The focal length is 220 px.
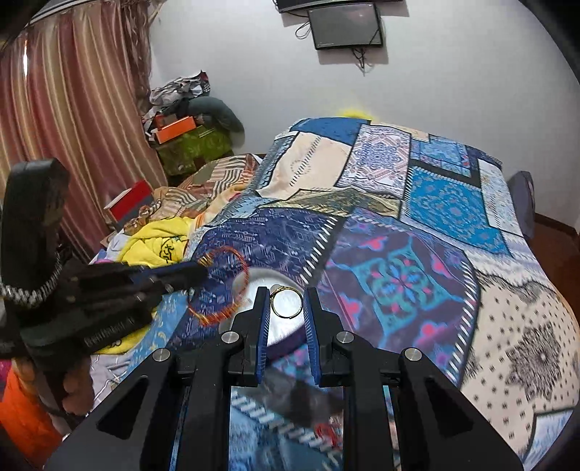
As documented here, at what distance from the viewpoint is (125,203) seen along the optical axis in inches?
38.29

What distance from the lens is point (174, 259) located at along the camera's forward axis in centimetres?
47.3

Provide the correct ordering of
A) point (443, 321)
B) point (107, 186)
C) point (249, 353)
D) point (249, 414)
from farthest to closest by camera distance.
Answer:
point (107, 186), point (443, 321), point (249, 414), point (249, 353)

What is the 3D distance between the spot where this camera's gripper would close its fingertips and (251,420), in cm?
12.9

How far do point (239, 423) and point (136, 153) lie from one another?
191.3 centimetres

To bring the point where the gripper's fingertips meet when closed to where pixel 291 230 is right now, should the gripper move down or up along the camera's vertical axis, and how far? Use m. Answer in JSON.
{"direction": "up", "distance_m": 0.048}

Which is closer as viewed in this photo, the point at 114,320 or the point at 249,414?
the point at 114,320

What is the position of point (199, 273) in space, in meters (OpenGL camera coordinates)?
(-0.065, -0.027, -0.165)

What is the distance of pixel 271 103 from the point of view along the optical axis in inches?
53.61

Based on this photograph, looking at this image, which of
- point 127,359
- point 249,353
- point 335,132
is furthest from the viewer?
point 335,132

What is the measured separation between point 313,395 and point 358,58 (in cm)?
145.5

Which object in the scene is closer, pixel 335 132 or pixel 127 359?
pixel 127 359

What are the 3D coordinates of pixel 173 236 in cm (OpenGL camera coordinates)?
(-26.5, 0.9, -50.0)

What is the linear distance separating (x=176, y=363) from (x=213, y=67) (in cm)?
190.8

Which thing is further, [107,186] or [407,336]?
[107,186]

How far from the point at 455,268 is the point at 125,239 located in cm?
93.8

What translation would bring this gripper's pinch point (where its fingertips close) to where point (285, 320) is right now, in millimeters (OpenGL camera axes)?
(1, -41, -76)

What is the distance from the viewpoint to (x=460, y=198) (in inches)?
16.41

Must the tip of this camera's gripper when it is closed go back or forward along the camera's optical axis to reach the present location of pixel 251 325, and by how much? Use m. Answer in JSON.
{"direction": "back", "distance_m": 0.041}

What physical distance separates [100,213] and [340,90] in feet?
6.194

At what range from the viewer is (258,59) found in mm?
1150

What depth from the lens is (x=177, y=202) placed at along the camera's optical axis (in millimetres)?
833

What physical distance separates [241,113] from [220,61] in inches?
19.12

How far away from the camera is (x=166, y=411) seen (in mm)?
47

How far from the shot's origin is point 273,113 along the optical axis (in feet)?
4.624

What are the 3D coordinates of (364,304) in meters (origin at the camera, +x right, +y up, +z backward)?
(0.087, -0.068, -0.219)

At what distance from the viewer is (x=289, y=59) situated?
108.3cm
